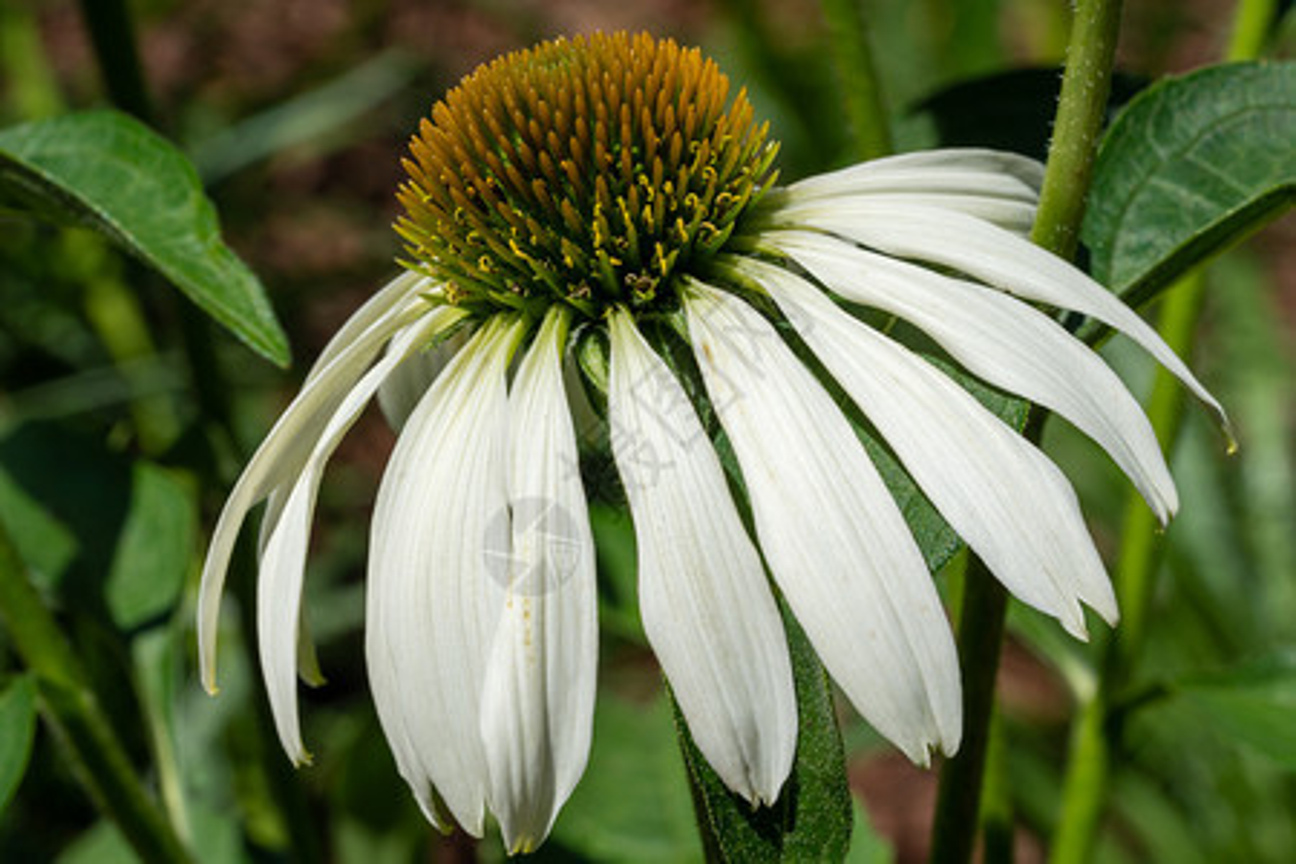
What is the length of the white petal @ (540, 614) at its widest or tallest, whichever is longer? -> 4.1 centimeters
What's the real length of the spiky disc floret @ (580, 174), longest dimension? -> 3.5 centimeters
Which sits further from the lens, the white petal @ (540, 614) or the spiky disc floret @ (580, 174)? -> the spiky disc floret
